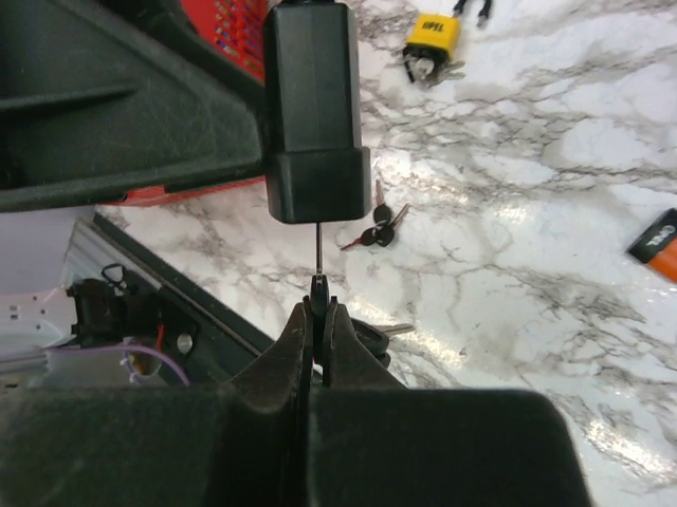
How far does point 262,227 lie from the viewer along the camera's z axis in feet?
1.81

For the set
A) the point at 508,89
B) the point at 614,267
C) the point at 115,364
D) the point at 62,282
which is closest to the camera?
the point at 614,267

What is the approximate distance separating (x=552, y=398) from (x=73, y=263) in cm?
82.4

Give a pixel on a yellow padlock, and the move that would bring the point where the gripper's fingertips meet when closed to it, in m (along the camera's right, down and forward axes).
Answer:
[432, 35], offset (0.098, -0.242, 0.267)

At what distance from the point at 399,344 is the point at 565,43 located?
0.33 meters

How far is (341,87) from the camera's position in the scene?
9.8 centimetres

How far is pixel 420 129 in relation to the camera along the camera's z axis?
447 mm

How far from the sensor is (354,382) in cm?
7.8

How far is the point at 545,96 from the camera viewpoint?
1.269 ft

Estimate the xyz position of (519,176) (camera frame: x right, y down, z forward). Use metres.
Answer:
(0.170, -0.075, 0.394)

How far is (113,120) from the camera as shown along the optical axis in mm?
100

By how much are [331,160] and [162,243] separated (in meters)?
0.62

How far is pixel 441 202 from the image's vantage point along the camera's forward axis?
432 mm

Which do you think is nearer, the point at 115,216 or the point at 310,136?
the point at 310,136

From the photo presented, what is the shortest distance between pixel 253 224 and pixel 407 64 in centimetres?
27.7

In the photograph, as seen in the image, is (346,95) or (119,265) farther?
(119,265)

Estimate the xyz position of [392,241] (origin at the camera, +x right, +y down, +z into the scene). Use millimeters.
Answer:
(57, -16, 457)

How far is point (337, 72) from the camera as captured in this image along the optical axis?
9.7 cm
